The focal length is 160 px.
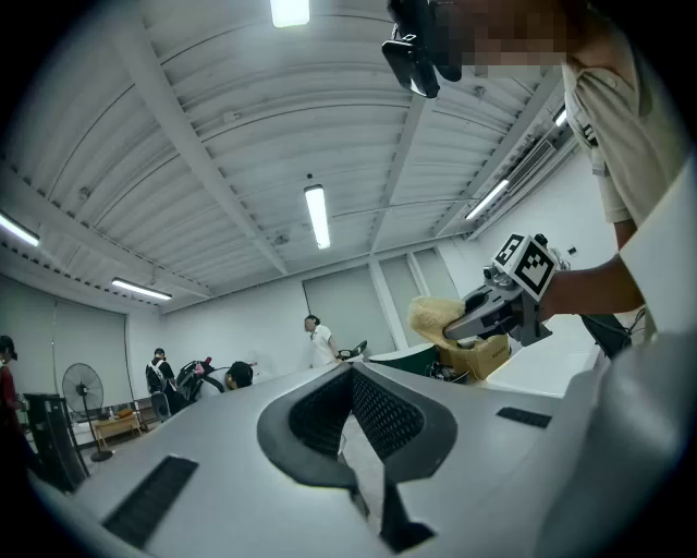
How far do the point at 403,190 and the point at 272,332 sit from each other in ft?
12.054

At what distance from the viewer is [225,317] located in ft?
10.656

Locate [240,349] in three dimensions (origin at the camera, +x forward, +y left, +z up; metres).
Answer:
(3.043, 2.356, -1.542)

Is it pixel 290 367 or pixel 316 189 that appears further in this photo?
pixel 290 367

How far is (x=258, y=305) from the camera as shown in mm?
3413

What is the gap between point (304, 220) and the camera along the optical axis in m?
2.368

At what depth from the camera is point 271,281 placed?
3.618 metres

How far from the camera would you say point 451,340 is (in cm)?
23.3

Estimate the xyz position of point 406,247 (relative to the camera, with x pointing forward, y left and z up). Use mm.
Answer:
(4031, -1504, 794)

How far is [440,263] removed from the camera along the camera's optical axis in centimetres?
405.4

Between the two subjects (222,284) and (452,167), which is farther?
(222,284)

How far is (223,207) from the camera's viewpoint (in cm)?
140.5

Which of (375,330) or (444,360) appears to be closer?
(444,360)

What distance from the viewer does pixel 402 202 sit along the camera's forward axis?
259.4 cm

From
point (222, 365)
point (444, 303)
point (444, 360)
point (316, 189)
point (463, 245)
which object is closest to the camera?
point (444, 303)

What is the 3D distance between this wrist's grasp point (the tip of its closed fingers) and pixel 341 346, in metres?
3.501

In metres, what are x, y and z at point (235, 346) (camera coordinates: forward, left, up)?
(3.057, 2.476, -1.485)

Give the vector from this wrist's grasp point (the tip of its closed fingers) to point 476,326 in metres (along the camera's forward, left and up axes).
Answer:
(0.090, -0.180, -0.017)

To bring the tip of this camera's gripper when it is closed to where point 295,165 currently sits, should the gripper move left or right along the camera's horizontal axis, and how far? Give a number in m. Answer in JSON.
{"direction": "left", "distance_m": 0.558}

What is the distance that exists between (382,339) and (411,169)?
10.487ft

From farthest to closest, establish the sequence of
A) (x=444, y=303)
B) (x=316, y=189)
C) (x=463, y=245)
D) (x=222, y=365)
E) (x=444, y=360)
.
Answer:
(x=463, y=245) → (x=222, y=365) → (x=444, y=360) → (x=316, y=189) → (x=444, y=303)

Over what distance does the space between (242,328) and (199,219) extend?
2517 millimetres

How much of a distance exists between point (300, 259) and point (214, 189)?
7.825ft

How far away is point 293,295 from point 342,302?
1111mm

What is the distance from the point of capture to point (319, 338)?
8.042 feet

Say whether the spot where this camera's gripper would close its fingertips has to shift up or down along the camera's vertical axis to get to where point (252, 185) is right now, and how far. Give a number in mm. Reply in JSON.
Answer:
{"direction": "up", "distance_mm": 1077}

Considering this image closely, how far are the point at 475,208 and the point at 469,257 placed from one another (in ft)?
6.067
